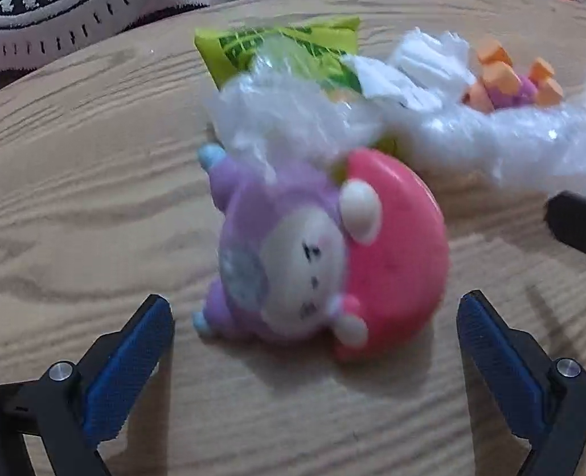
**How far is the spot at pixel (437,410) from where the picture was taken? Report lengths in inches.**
3.9 in

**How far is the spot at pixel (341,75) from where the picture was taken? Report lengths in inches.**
4.4 in

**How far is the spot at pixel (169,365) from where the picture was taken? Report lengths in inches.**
4.4 in

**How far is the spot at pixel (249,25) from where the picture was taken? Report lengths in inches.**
8.4 in

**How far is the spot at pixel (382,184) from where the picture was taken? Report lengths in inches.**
3.4 in

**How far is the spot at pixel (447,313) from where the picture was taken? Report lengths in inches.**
4.6 in

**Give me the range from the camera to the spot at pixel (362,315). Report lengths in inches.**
3.6 in

